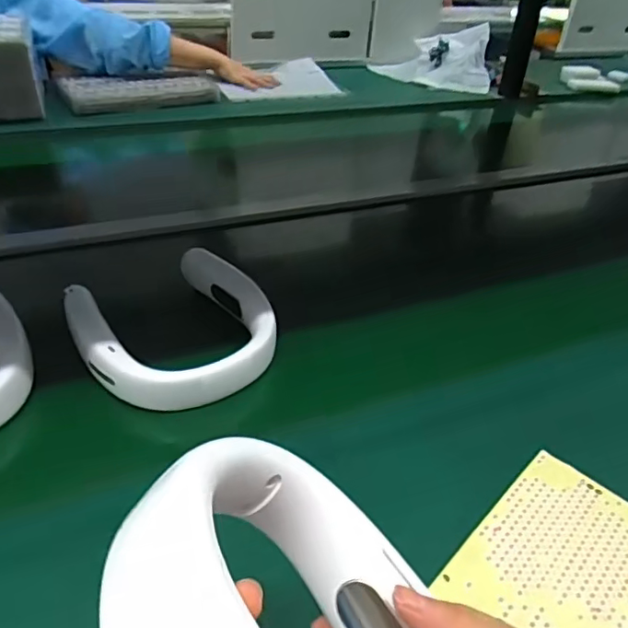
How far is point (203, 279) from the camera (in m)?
0.552
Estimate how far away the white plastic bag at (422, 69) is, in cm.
154.1
